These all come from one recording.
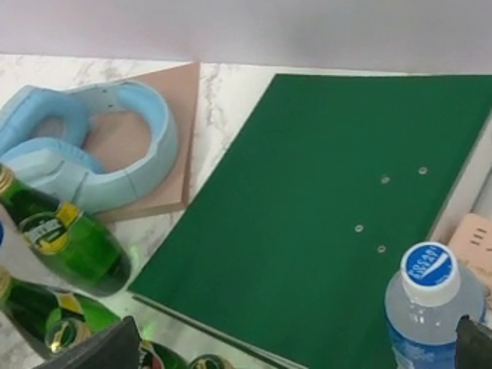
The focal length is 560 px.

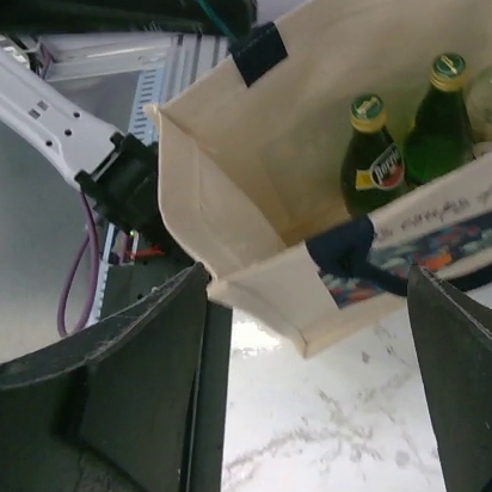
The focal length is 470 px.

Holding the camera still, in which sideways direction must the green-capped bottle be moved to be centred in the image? left
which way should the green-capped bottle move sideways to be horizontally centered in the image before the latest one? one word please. right
